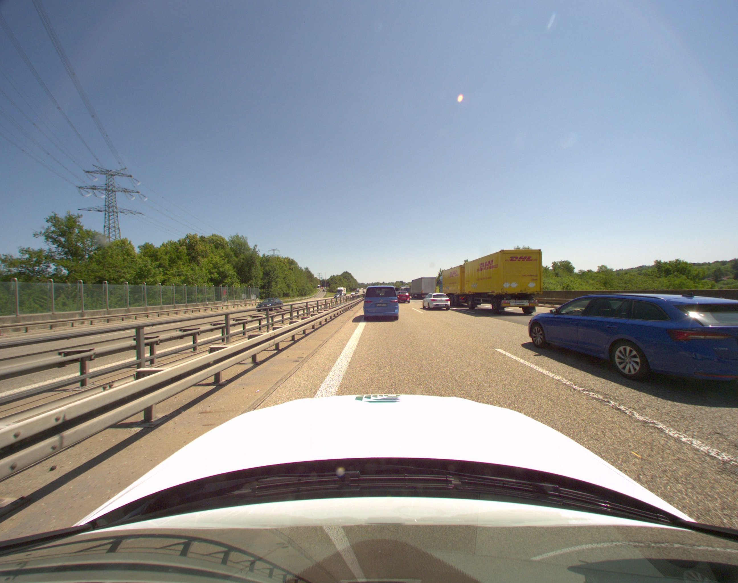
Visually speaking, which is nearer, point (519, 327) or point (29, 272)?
point (519, 327)

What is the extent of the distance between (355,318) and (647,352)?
13.1 m

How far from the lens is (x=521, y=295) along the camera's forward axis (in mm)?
18322

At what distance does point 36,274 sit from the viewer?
3942 cm

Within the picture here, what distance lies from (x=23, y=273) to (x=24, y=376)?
57.4 m

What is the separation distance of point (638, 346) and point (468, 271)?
19383mm

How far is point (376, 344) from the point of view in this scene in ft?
26.8

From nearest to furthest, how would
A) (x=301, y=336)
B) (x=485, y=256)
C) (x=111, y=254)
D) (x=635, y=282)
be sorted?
(x=301, y=336) < (x=485, y=256) < (x=111, y=254) < (x=635, y=282)

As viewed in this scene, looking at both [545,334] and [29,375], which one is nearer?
[29,375]

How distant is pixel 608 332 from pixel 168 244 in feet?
277

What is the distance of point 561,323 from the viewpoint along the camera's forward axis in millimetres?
6457

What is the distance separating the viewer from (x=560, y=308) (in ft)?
21.5

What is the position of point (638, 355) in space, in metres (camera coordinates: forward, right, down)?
(4.59, 4.39, 1.09)

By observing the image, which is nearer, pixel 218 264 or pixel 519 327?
pixel 519 327

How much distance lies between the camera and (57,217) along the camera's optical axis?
40.5 m

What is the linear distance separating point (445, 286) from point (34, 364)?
31122 mm

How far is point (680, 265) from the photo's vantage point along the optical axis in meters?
70.8

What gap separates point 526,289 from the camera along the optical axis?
1694 centimetres

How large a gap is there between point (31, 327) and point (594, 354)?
29.8 meters

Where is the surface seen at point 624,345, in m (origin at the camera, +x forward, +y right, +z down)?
(4.89, 4.42, 0.97)

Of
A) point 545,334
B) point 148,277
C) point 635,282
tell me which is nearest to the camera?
point 545,334

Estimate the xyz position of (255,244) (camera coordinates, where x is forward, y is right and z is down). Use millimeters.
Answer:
(56868, -24359, -9208)

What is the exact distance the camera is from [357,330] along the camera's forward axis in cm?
1123
